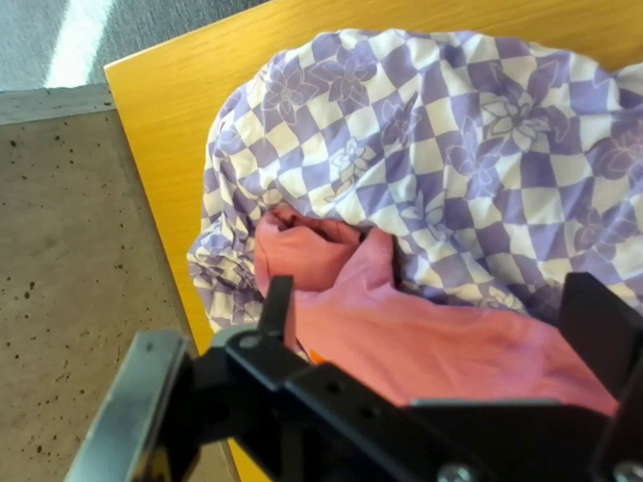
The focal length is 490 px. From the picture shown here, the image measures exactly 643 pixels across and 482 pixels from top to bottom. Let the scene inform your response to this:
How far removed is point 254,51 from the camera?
305 mm

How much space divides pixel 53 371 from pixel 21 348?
0.03 meters

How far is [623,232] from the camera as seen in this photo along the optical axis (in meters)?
0.19

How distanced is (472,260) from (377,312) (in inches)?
1.98

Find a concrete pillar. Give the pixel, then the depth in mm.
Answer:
[42,268], 323 mm

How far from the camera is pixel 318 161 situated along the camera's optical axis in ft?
0.81

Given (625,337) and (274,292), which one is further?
(274,292)

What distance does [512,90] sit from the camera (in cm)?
21.0

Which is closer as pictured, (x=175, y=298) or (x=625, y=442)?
(x=625, y=442)

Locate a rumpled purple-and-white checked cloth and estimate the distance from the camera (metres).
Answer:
(483, 154), 0.209 metres

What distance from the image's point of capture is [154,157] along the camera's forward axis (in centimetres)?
37.0

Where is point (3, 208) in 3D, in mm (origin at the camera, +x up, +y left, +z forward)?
(20, 192, 306)

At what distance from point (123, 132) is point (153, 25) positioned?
1147mm

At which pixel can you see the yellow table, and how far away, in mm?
[169, 134], 358 mm

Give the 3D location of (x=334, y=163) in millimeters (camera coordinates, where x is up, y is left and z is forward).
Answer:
(38, -7, 239)

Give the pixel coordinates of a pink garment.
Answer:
[450,341]

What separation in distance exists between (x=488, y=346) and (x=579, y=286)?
0.233 feet

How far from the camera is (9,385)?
30.1cm

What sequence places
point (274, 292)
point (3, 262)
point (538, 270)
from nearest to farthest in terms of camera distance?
point (274, 292) → point (538, 270) → point (3, 262)

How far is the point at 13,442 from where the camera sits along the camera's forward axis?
30.0 centimetres

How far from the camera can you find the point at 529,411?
0.09 m
